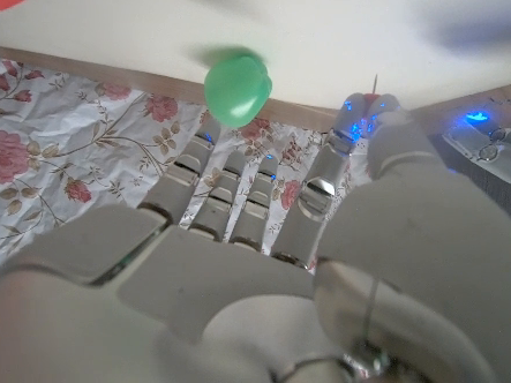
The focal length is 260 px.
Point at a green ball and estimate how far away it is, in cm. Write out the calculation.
Pixel: (238, 89)
Endpoints: (207, 103), (269, 78)
Size in pixels = √((269 - 207)² + (103 - 78)²) = 67 px
Physical size ≈ 7.2 cm
Depth = focal length × physical size / size in pixels = 260 × 7.2 / 67 = 27.9 cm
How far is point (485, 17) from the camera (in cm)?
19.4
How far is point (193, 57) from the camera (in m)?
0.30
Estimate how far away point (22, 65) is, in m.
0.42
